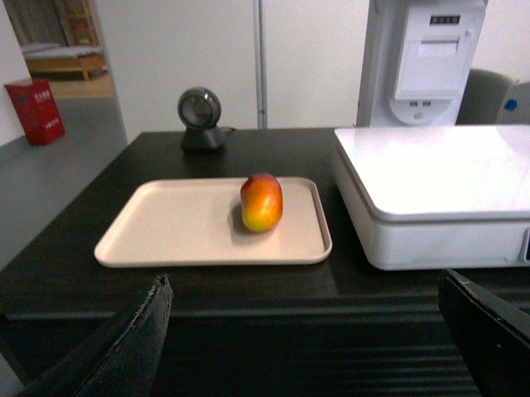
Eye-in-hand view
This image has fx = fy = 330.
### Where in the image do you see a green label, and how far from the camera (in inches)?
I don't see a green label.

### Find the beige tray. Give the pixel, then the depth in inches.
(165, 236), 18.3 in

